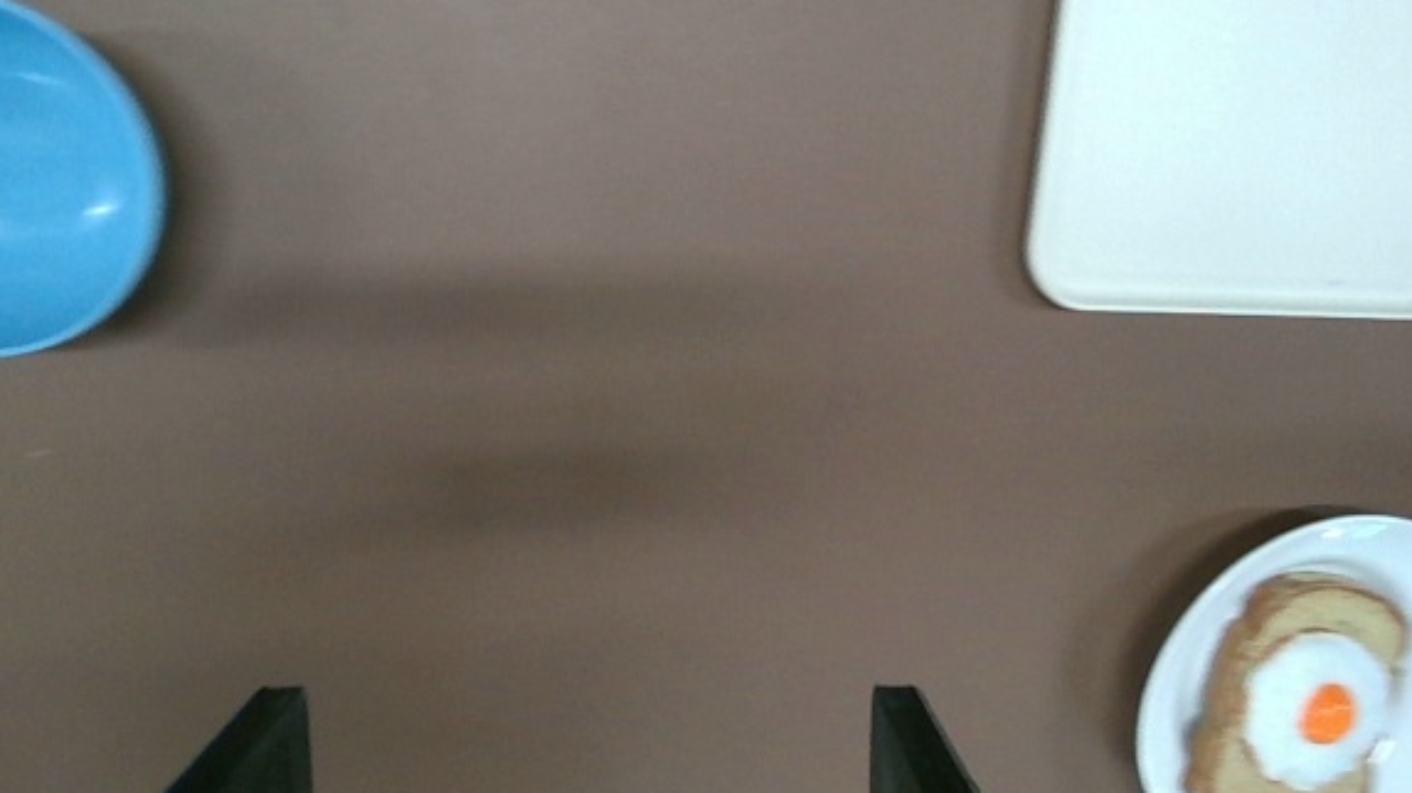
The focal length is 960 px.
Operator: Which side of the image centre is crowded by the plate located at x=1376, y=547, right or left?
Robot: Right
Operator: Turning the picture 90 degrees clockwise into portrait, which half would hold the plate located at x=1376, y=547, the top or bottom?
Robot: Bottom
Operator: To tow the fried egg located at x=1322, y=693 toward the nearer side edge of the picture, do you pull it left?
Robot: No
